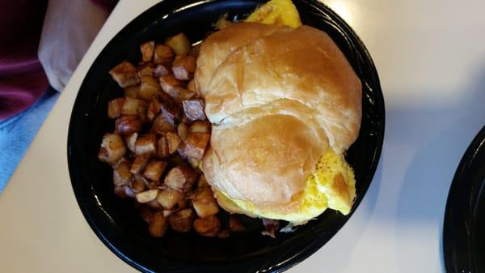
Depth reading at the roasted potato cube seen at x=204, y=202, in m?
0.478 m.
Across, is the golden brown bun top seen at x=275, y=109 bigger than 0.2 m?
No.
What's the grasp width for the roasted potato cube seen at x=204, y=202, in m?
0.017 m.
